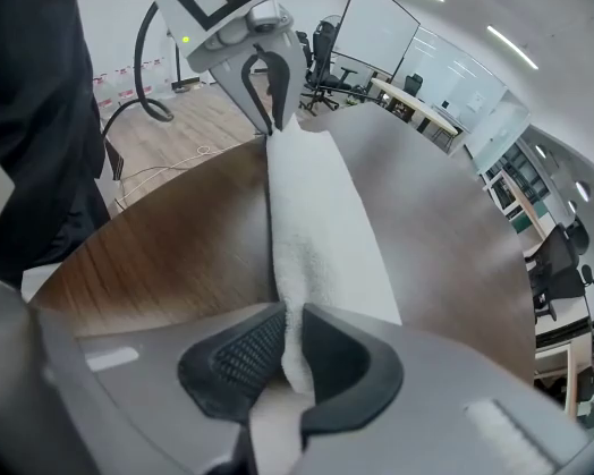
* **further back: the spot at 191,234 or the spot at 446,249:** spot at 446,249
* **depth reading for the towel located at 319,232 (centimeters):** 14.1
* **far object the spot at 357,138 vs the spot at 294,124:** spot at 357,138
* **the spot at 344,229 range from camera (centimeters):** 14.8
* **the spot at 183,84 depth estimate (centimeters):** 166.2
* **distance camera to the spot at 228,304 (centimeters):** 11.1
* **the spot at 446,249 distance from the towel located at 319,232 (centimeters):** 20.3
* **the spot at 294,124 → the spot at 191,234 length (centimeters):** 17.8
